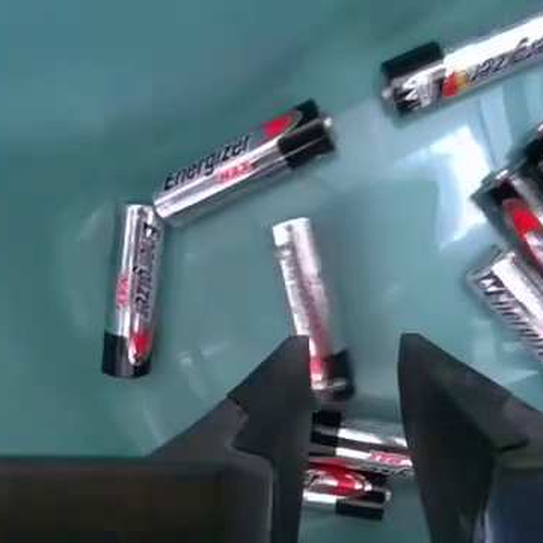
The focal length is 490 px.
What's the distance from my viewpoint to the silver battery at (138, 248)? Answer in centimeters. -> 13.4 cm
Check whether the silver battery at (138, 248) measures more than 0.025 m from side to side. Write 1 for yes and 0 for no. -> 0
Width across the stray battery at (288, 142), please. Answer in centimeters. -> 1.3 cm
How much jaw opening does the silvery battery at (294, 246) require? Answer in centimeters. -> 1.1 cm
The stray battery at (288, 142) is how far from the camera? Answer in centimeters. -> 12.2 cm
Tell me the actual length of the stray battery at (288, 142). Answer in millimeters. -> 51 mm
